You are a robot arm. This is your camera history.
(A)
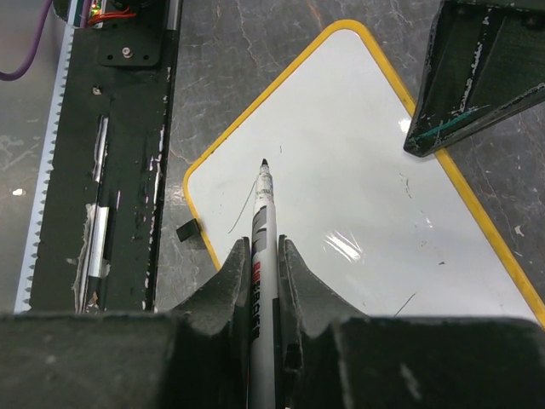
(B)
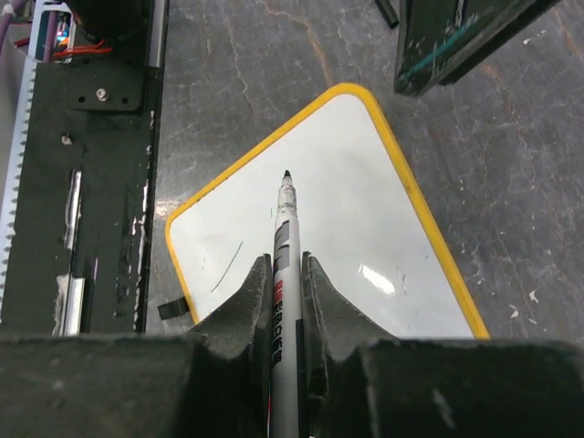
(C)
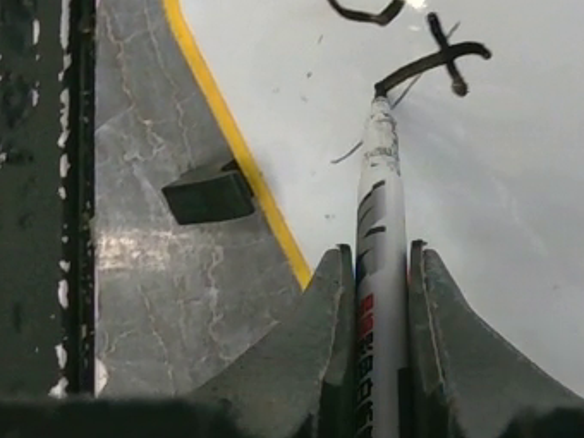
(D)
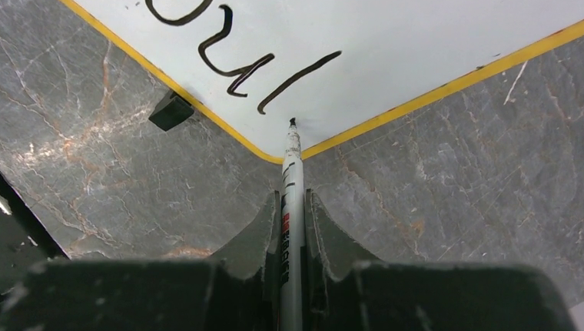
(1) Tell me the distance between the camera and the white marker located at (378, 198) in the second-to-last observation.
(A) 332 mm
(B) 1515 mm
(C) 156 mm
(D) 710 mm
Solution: C
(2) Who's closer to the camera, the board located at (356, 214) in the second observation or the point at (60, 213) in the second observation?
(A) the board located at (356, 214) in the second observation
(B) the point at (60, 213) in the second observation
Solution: A
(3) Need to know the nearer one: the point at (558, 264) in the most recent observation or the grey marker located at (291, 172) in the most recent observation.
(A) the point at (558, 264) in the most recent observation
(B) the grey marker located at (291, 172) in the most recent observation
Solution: B
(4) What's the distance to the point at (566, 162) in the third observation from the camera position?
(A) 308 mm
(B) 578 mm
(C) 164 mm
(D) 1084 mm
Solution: C
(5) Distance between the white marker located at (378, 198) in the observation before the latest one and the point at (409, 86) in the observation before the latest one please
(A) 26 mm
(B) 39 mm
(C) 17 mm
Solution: B
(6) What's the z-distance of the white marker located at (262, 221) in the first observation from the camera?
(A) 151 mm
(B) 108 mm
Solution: A
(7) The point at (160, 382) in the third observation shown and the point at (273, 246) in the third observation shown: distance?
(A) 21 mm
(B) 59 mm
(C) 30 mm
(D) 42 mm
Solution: B
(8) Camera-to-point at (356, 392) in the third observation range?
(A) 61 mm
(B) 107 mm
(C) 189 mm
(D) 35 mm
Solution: B
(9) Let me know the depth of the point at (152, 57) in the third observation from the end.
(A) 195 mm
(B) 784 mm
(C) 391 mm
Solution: C
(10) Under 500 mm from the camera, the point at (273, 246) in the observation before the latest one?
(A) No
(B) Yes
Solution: B
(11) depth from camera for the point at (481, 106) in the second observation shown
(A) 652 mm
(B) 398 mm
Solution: B
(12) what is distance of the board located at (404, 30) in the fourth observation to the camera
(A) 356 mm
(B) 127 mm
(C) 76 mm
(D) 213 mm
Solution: B
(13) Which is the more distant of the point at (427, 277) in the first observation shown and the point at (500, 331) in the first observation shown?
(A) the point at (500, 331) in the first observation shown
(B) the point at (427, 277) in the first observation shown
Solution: B
